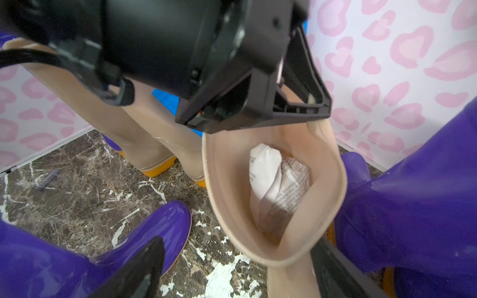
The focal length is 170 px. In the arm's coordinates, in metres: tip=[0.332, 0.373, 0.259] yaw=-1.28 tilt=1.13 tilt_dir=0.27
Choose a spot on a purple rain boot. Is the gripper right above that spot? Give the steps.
Purple rain boot: pixel (42, 270)
Going straight down, the gripper lands at: (237, 246)
Offset right in the picture ~ -0.138 m
Offset up in the picture ~ -0.010 m
Picture right, in the arm's axes = (cos(yaw), sin(yaw)) = (cos(-1.28), sin(-1.28)) = (0.287, -0.958)
Picture up, in the arm's axes = (-sin(yaw), cos(yaw)) = (0.958, 0.287)
Move = offset right * picture right + offset up * picture up = -0.138 * (0.287, -0.958) + (-0.010) * (0.958, 0.287) = (-0.049, 0.129) m
New position = tip + move = (0.332, 0.373) + (-0.049, 0.129) = (0.283, 0.502) m
Distance to move = sqrt((-0.049)**2 + 0.129**2) = 0.138 m
Lined up (within 0.02 m)? 0.138 >= 0.02, so no
